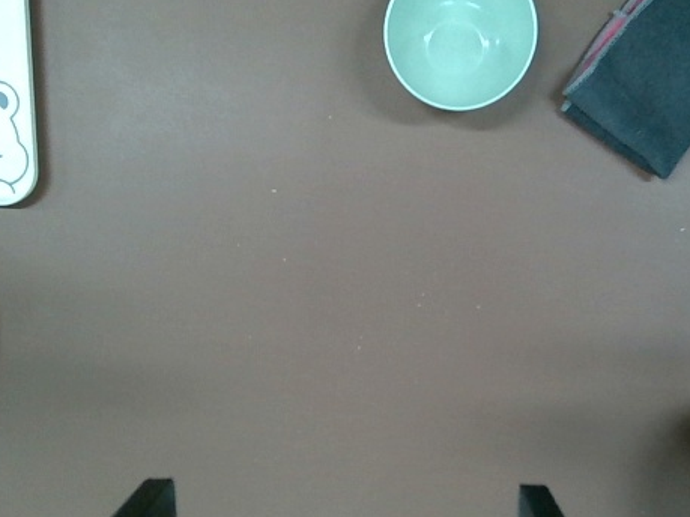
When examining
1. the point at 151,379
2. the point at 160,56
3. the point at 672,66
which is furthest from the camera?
the point at 151,379

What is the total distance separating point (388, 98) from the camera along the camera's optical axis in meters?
0.518

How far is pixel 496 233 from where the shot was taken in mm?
520

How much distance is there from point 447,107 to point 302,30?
0.150m

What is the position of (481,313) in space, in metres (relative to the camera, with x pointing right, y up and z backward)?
(0.127, -0.051, -0.529)

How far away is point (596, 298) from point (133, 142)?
446 mm

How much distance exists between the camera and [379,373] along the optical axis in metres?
0.546

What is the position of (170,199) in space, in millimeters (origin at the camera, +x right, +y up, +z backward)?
(-159, 54, -550)

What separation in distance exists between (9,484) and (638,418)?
626 mm

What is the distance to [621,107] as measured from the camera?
1.567 ft

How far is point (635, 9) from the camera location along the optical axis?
0.479m

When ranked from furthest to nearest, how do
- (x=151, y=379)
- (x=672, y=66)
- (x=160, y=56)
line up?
1. (x=151, y=379)
2. (x=160, y=56)
3. (x=672, y=66)

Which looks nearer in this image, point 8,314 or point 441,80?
point 441,80

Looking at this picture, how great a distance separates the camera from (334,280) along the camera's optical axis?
542 millimetres

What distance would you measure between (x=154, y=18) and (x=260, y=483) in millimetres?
443

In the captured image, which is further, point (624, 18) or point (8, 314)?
point (8, 314)

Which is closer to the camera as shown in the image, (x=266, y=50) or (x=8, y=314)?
(x=266, y=50)

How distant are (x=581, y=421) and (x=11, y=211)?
573 mm

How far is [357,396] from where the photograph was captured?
1.809 ft

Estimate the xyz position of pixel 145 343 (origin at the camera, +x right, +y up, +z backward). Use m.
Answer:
(-0.191, -0.082, -0.569)

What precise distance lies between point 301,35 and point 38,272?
333 millimetres

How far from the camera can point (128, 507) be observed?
13.4 cm

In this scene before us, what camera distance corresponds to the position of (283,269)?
546 millimetres
